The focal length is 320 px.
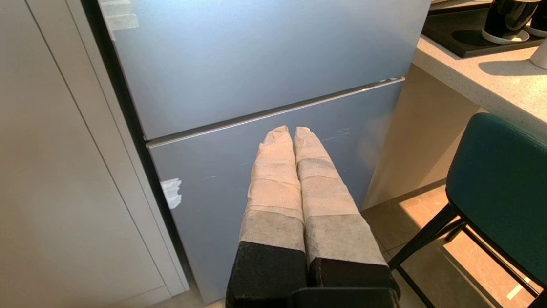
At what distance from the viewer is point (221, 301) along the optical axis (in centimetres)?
113.8

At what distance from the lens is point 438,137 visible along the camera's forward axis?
1188mm

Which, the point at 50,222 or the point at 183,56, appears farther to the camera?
the point at 50,222

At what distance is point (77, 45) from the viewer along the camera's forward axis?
0.51 m

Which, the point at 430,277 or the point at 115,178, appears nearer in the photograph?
the point at 115,178

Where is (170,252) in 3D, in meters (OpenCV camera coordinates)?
(-0.326, 0.304, 0.985)

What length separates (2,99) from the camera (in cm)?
51.7

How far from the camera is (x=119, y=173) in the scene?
2.332 ft

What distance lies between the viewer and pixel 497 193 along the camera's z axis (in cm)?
67.7

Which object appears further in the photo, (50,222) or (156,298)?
(156,298)

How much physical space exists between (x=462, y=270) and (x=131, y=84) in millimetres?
1371

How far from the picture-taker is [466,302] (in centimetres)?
119.1

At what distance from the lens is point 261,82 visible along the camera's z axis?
611 millimetres

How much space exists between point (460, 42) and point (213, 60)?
61.4 cm

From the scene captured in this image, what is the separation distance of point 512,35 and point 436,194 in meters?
0.93

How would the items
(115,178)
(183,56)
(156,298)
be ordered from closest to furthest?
(183,56) < (115,178) < (156,298)

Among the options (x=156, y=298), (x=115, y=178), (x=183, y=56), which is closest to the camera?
(x=183, y=56)

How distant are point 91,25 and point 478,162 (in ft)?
2.60

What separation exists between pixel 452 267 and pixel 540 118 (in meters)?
0.92

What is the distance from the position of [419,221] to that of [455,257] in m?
0.20

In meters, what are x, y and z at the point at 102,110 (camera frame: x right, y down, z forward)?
(-0.332, -0.084, 0.600)

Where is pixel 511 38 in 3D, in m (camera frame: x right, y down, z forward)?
(0.576, -0.281, 0.782)

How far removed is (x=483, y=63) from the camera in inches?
28.06
